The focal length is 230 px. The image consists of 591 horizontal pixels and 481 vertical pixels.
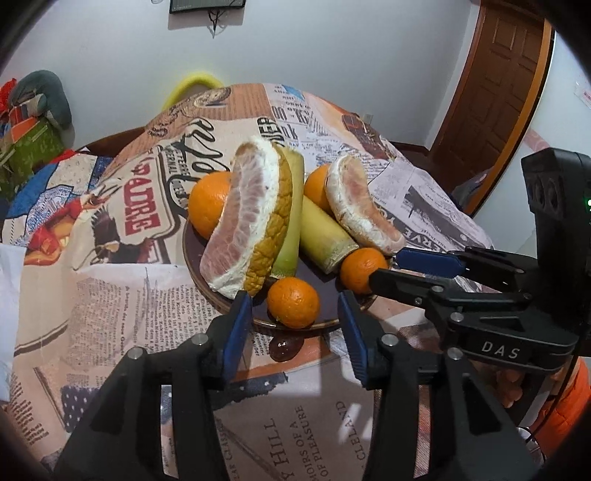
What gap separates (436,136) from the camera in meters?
1.78

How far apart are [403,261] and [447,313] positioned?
0.09 m

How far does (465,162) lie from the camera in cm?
152.4

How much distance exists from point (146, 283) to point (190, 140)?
253 millimetres

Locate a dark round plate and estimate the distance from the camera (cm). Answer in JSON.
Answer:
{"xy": [192, 255], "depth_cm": 17.1}

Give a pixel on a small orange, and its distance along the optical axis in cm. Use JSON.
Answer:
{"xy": [294, 302], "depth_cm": 12.7}

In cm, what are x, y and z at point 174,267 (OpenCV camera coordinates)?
(-10.2, 2.4, 17.0)

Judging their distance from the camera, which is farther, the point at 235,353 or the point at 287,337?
the point at 287,337

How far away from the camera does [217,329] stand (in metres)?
0.08

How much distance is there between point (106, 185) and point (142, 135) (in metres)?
0.25

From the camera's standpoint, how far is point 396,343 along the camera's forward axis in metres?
0.07

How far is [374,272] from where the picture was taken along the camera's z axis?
0.14 metres

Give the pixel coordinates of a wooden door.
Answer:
(499, 74)

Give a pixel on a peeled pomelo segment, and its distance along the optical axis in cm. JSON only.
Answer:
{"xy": [355, 207], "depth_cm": 18.3}

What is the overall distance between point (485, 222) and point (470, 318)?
4.570ft

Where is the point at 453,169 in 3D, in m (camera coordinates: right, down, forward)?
(1.465, -0.643, 1.680)

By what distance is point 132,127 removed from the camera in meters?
0.99

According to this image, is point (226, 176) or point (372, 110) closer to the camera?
point (226, 176)

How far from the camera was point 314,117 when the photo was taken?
19.22 inches

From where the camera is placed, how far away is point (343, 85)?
4.242 ft

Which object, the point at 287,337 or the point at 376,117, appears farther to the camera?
the point at 376,117
